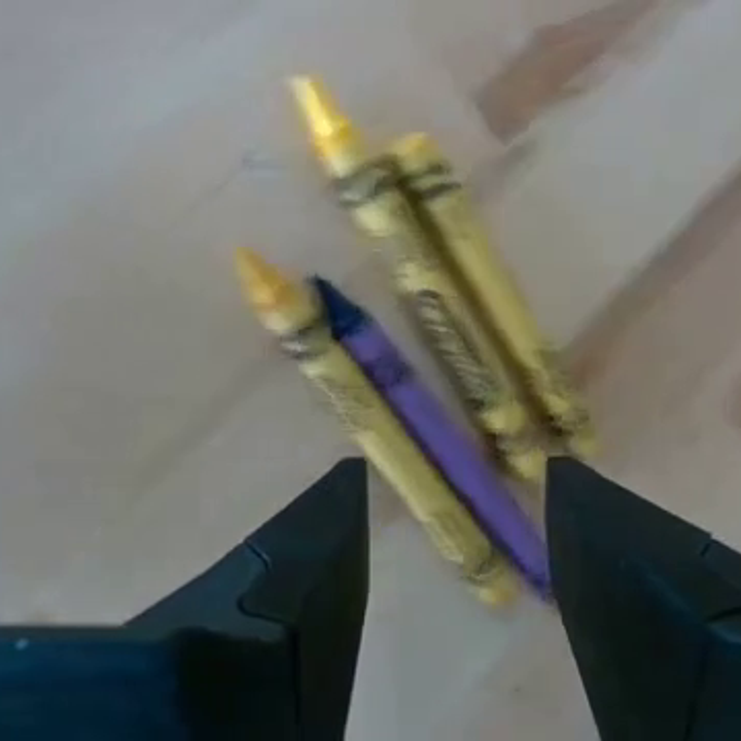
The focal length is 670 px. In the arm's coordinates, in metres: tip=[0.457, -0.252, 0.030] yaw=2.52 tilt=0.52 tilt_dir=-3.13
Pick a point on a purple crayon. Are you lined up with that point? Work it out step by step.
Purple crayon: pixel (445, 443)
Spot straight below the gripper: (396, 464)
Offset right in the picture ≈ 0.011 m
Offset up in the picture ≈ 0.004 m
Picture right, in the arm's axes = (cos(yaw), sin(yaw)) = (cos(2.52), sin(2.52)) = (-0.813, 0.582)
Picture up, in the arm's axes = (-sin(yaw), cos(yaw)) = (-0.582, -0.813)
Move = offset right × picture right + offset up × picture up = 0.011 × (-0.813, 0.582) + 0.004 × (-0.582, -0.813) = (-0.011, 0.003) m
New position = tip + move = (0.457, -0.252) + (-0.011, 0.003) = (0.446, -0.249) m
Length of the move = √((-0.011)² + 0.003²) = 0.011 m
Lined up (within 0.02 m)? 0.011 < 0.02, so yes
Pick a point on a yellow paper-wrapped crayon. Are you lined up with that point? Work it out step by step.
Yellow paper-wrapped crayon: pixel (363, 175)
Spot straight below the gripper: (396, 464)
Offset right in the picture ≈ -0.008 m
Offset up in the picture ≈ 0.056 m
Picture right, in the arm's axes = (cos(yaw), sin(yaw)) = (cos(2.52), sin(2.52)) = (-0.813, 0.582)
Picture up, in the arm's axes = (-sin(yaw), cos(yaw)) = (-0.582, -0.813)
Move = offset right × picture right + offset up × picture up = -0.008 × (-0.813, 0.582) + 0.056 × (-0.582, -0.813) = (-0.026, -0.050) m
New position = tip + move = (0.457, -0.252) + (-0.026, -0.050) = (0.431, -0.302) m
Length of the move = √((-0.026)² + (-0.050)²) = 0.056 m
Lined up (within 0.02 m)? 0.056 ≥ 0.02, so no
